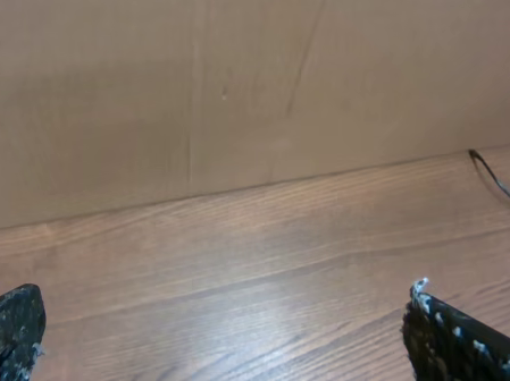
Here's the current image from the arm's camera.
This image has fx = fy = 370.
By how much should the gripper move forward to bring its tips level with the plain brown board at (x=83, y=92)?
A. 34.7 cm
B. 5.0 cm
C. 18.2 cm
D. 9.5 cm

A.

Does the plain brown board at (x=83, y=92) appear on the right-hand side relative to the gripper?
A. Yes
B. No

B.

